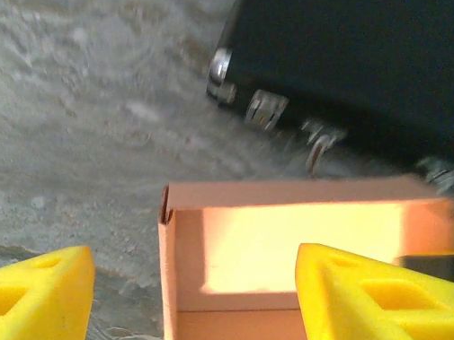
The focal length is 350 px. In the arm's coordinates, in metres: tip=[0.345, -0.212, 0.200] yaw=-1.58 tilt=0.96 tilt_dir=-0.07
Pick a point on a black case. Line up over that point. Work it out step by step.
Black case: at (363, 33)
Where the gripper would land: (174, 298)
Gap right in the image ≈ 0.148 m
Gap up in the image ≈ 0.195 m
Image right, in the arm's axes = (cos(yaw), sin(yaw)) = (cos(-1.58), sin(-1.58)) = (-0.009, -1.000)
Image up, in the arm's axes = (-sin(yaw), cos(yaw)) = (1.000, -0.009)
Move = gap right × image right + gap up × image up = 0.148 × (-0.009, -1.000) + 0.195 × (1.000, -0.009) = (0.194, -0.150) m
Target = tip + move = (0.345, -0.212) + (0.194, -0.150) = (0.539, -0.362) m
Length of the move = √(0.194² + (-0.150)²) = 0.245 m
Lined up already (within 0.02 m)? 0.245 ≥ 0.02, so no
